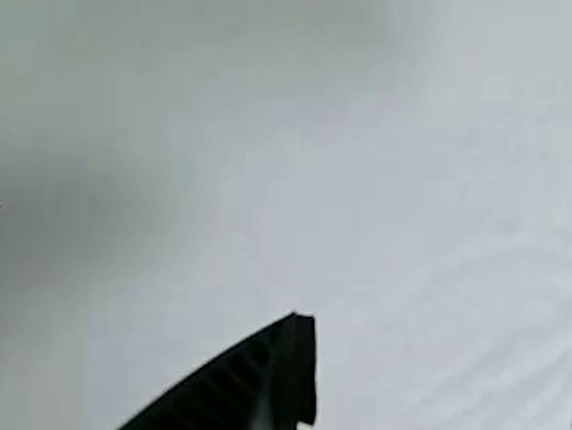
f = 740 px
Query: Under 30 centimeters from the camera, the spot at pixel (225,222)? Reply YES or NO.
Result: YES.
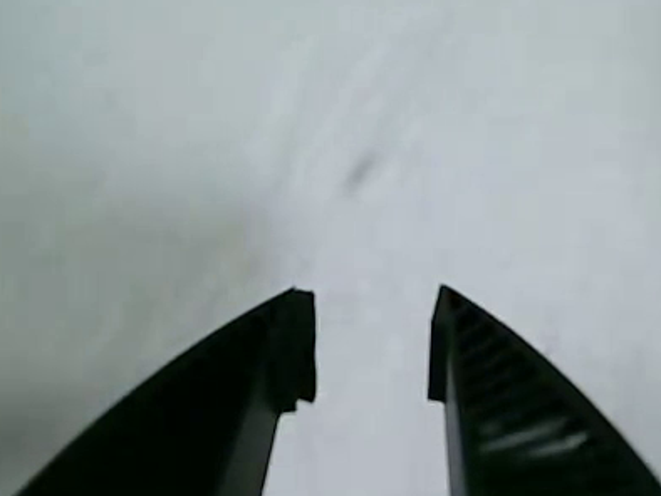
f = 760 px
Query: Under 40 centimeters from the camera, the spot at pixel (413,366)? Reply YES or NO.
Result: YES.
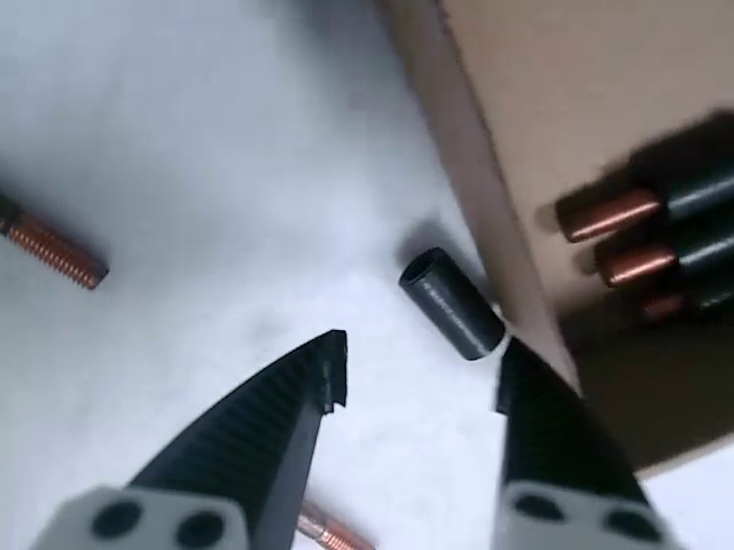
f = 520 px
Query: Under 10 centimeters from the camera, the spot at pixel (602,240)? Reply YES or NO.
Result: NO.
